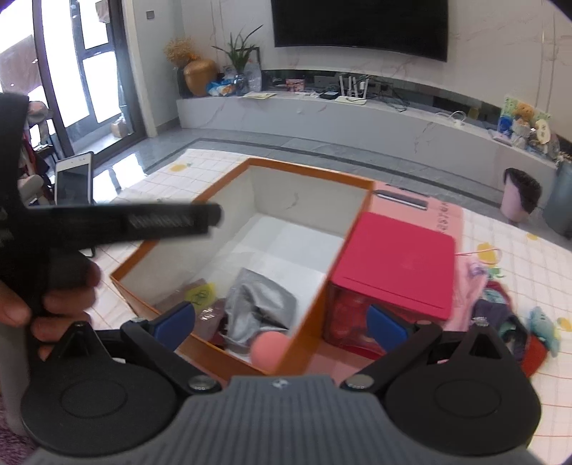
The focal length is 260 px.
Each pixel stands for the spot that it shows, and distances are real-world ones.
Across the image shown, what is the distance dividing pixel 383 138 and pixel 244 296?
1.566 metres

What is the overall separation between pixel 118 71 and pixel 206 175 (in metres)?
2.267

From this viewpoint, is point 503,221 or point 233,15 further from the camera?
point 233,15

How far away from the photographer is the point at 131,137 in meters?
2.217

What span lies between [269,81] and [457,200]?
167.7 centimetres

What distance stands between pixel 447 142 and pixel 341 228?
1.379 m

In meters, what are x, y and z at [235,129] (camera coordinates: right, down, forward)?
(-0.388, -0.931, 2.075)

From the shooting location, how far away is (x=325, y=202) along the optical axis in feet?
1.365

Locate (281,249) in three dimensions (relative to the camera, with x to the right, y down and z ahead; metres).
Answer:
(0.000, 0.012, 0.430)

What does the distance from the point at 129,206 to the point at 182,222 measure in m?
0.030

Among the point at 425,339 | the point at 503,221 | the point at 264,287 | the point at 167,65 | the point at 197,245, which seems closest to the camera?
the point at 425,339

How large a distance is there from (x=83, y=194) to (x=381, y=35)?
1749 millimetres

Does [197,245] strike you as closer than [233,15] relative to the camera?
Yes

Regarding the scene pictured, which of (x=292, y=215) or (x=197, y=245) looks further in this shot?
(x=292, y=215)

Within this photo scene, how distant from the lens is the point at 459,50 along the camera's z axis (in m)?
1.063

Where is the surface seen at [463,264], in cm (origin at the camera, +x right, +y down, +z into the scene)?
(25.6, 3.3, 31.5)

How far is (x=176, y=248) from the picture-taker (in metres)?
0.342

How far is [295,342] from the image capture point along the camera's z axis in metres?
0.204

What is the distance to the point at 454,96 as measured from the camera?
130.2 centimetres

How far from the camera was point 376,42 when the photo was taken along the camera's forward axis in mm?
1268

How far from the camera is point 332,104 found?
1565 mm

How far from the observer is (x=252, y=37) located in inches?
66.00

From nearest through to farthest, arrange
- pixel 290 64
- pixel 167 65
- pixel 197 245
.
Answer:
pixel 197 245 → pixel 290 64 → pixel 167 65
